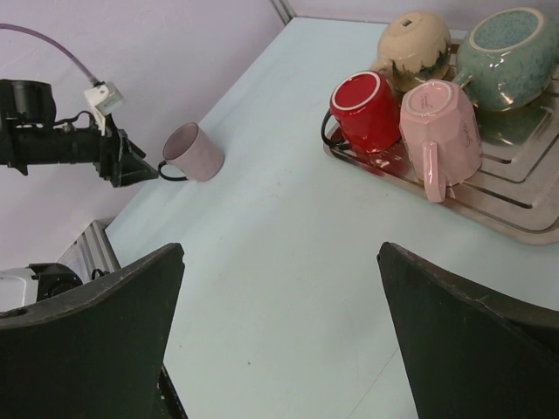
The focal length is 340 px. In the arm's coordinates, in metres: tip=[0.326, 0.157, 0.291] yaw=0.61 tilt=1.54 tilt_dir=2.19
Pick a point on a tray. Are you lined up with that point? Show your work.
Tray: at (511, 195)
Going straight down, the gripper lands at: (415, 372)
Error right in the image ≈ 0.145 m
Error up in the image ≈ 0.164 m
Image right, in the arm's axes = (cos(yaw), sin(yaw)) = (cos(0.61), sin(0.61)) = (0.820, 0.573)
Image up, in the arm's axes = (-sin(yaw), cos(yaw)) = (-0.573, 0.820)
Move = error right · image right + error up · image up = 0.145 · (0.820, 0.573) + 0.164 · (-0.573, 0.820) = (0.025, 0.218) m
Target = tip + move = (0.326, 0.157) + (0.025, 0.218) = (0.351, 0.375) m
Length of the move = √(0.025² + 0.218²) = 0.219 m
Lined up (within 0.02 m)? 0.219 ≥ 0.02, so no
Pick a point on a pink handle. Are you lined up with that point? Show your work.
Pink handle: at (435, 182)
Going straight down, the gripper lands at: (415, 372)
Error right in the image ≈ 0.075 m
Error up in the image ≈ 0.173 m
Image right, in the arm's axes = (cos(yaw), sin(yaw)) = (cos(0.61), sin(0.61)) = (0.820, 0.573)
Image up, in the arm's axes = (-sin(yaw), cos(yaw)) = (-0.573, 0.820)
Move = error right · image right + error up · image up = 0.075 · (0.820, 0.573) + 0.173 · (-0.573, 0.820) = (-0.038, 0.185) m
Target = tip + move = (0.326, 0.157) + (-0.038, 0.185) = (0.288, 0.342) m
Length of the move = √((-0.038)² + 0.185²) = 0.189 m
Lined up (within 0.02 m)? 0.189 ≥ 0.02, so no
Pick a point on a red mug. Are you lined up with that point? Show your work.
Red mug: at (363, 105)
Going straight down, the gripper lands at: (415, 372)
Error right in the image ≈ 0.025 m, ignoring height (the point only appears left of the landing spot because of the viewpoint)
Error up in the image ≈ 0.301 m
Image right, in the arm's axes = (cos(yaw), sin(yaw)) = (cos(0.61), sin(0.61)) = (0.820, 0.573)
Image up, in the arm's axes = (-sin(yaw), cos(yaw)) = (-0.573, 0.820)
Move = error right · image right + error up · image up = 0.025 · (0.820, 0.573) + 0.301 · (-0.573, 0.820) = (-0.152, 0.261) m
Target = tip + move = (0.326, 0.157) + (-0.152, 0.261) = (0.174, 0.418) m
Length of the move = √((-0.152)² + 0.261²) = 0.302 m
Lined up (within 0.02 m)? 0.302 ≥ 0.02, so no
